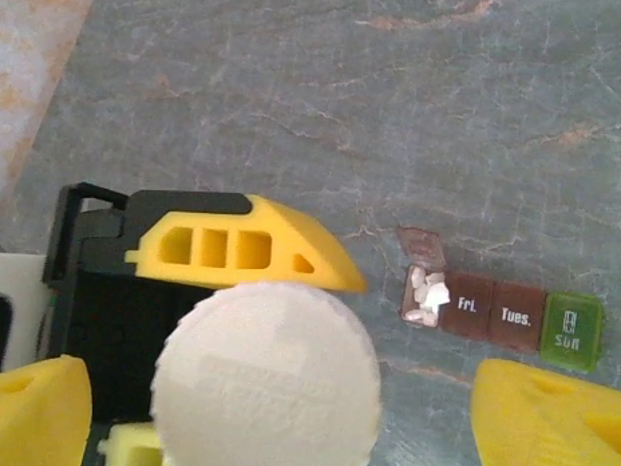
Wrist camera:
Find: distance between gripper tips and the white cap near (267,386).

about 0.1 inches

